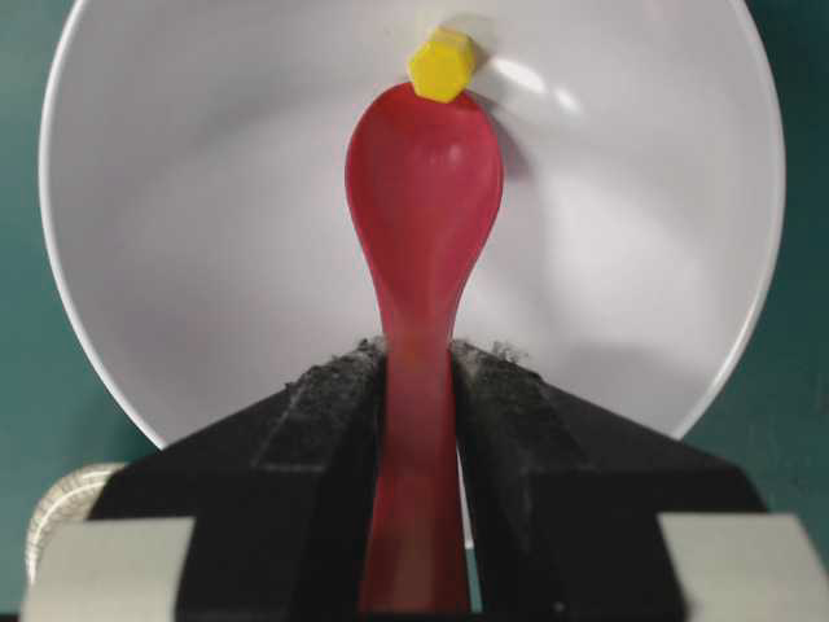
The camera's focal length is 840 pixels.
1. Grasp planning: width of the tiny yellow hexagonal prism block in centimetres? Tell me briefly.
Just about 1.8 cm.
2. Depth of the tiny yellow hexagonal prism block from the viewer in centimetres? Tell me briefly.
Somewhere near 20.2 cm.
